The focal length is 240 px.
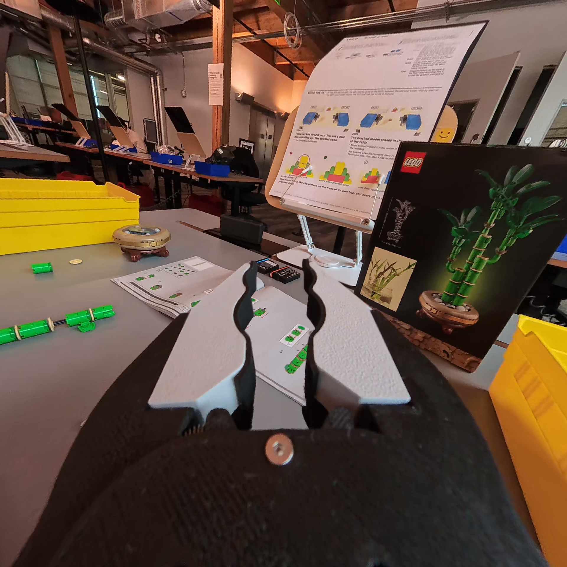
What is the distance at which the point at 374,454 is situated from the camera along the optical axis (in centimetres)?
4.9

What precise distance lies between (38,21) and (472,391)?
7.986 metres

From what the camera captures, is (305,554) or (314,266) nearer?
(305,554)

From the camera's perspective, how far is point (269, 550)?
0.125ft

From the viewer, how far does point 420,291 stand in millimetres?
338

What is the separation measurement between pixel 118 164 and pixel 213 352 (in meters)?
4.150

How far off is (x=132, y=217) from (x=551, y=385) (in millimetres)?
711

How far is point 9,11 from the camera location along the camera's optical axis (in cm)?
406.3

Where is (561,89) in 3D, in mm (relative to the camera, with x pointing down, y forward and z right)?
(-2178, 2664, 3114)

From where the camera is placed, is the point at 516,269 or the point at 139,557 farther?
the point at 516,269

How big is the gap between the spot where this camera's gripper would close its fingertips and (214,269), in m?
0.365

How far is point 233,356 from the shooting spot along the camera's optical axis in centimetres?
7.5

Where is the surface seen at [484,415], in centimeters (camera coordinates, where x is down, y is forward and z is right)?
(14.5, 26.1, 22.0)

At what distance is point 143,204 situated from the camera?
366.9 cm

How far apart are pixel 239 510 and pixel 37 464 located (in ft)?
0.751

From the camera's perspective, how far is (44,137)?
4.765m

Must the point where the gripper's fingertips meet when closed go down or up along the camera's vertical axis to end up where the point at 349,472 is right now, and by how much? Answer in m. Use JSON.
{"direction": "down", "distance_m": 0.050}

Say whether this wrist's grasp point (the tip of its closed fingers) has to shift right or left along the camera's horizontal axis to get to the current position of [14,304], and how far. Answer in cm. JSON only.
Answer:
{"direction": "left", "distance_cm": 35.6}

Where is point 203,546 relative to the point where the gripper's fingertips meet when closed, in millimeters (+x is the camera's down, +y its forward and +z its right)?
(56, -115, -11)

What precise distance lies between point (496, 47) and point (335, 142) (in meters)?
4.487

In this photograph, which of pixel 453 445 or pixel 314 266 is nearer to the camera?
pixel 453 445

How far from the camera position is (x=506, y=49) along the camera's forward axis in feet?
9.708

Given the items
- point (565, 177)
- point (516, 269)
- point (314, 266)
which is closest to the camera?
point (314, 266)

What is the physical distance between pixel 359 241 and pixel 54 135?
21.492 feet

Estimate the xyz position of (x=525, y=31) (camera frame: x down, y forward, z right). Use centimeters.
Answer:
(-300.0, 283.2, 288.4)

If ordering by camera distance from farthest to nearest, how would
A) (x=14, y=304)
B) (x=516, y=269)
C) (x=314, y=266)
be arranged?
(x=14, y=304), (x=516, y=269), (x=314, y=266)

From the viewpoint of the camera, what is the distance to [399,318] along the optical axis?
0.365 m
